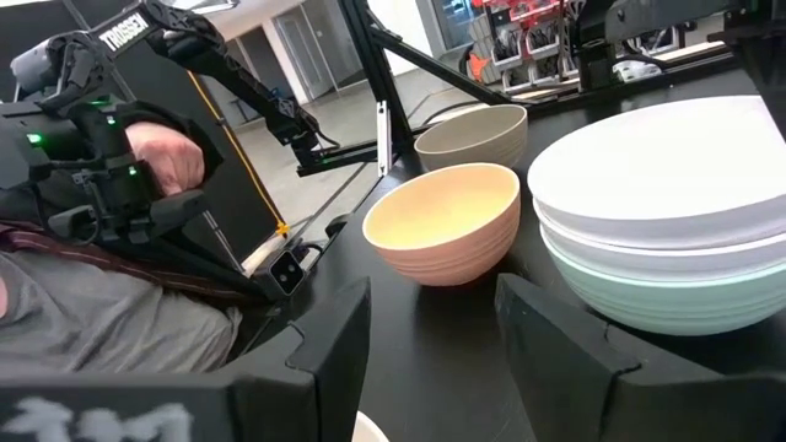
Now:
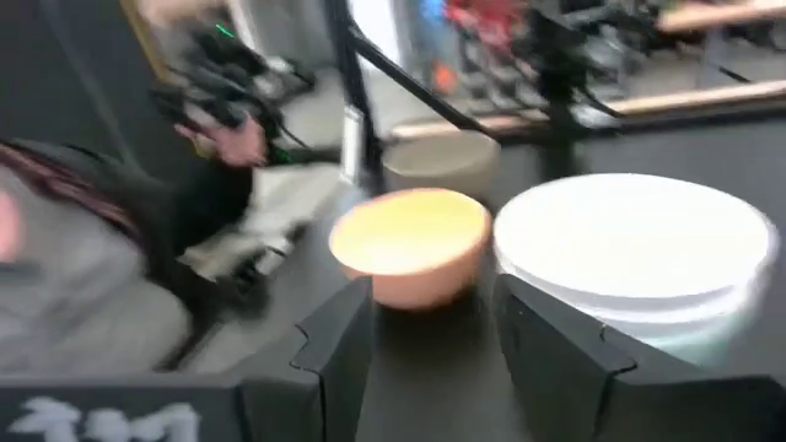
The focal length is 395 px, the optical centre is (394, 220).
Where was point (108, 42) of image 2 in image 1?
[162, 82]
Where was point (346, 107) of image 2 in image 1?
[379, 103]
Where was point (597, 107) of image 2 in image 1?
[640, 60]
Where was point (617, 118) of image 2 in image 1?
[664, 68]
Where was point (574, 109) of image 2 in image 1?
[614, 67]
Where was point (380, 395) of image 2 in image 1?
[419, 372]
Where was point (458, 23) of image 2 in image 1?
[488, 9]
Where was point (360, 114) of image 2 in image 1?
[389, 104]
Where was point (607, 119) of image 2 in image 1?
[652, 71]
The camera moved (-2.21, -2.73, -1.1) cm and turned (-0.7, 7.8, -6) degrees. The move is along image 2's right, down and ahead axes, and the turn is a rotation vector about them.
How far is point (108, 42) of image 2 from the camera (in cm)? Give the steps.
In image 1: (162, 82)
Lens distortion: small
With the camera's turn undone = (162, 82) rotated by (0.7, -7.8, 6) degrees = (100, 34)
Parallax in x = 100 - 108 = -8 px, too small to triangulate
Depth by eye ≈ 165.0 cm
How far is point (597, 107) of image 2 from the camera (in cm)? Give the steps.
In image 1: (640, 60)
Lens distortion: small
With the camera's turn undone = (640, 60) rotated by (0.7, -7.8, 6) degrees = (586, 88)
Parallax in y = 88 - 107 = -19 px
Pixels from centre = 88 - 220 = -132 px
Depth = (focal length × move down - pixels from centre × move ahead) / parallax = (395 × (-2.73) - (-132) × (-1.1)) / (-19) = (-1078.35 - 145.2) / (-19) = -1223.55 / (-19) = 64.4 cm
